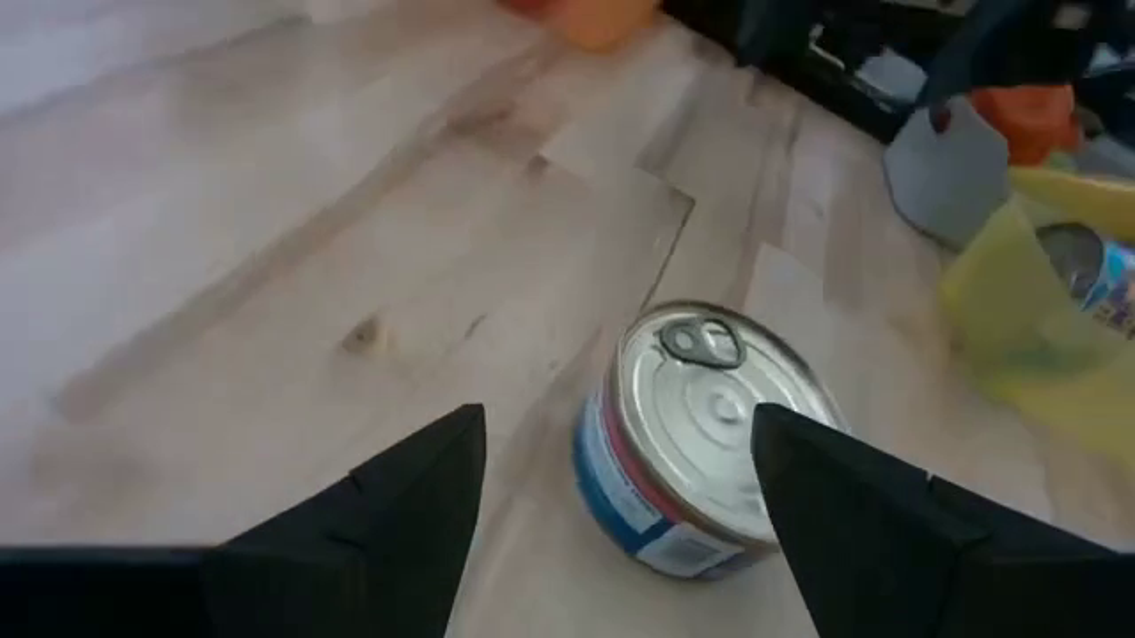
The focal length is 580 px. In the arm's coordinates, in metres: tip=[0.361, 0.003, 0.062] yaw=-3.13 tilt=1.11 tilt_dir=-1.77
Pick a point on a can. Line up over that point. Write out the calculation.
Can: pixel (703, 364)
Where the gripper would land: (502, 559)
Gap right in the image ≈ 0.052 m
Gap up in the image ≈ 0.057 m
Image right, in the arm's axes = (cos(yaw), sin(yaw)) = (cos(-3.13), sin(-3.13)) = (-1.000, -0.012)
Image up, in the arm's axes = (-sin(yaw), cos(yaw)) = (0.012, -1.000)
Move = gap right · image right + gap up · image up = 0.052 · (-1.000, -0.012) + 0.057 · (0.012, -1.000) = (-0.051, -0.058) m
Target = tip + move = (0.361, 0.003) + (-0.051, -0.058) = (0.310, -0.055) m
Length of the move = √((-0.051)² + (-0.058)²) = 0.077 m
Already lined up (within 0.02 m)? 0.077 ≥ 0.02, so no
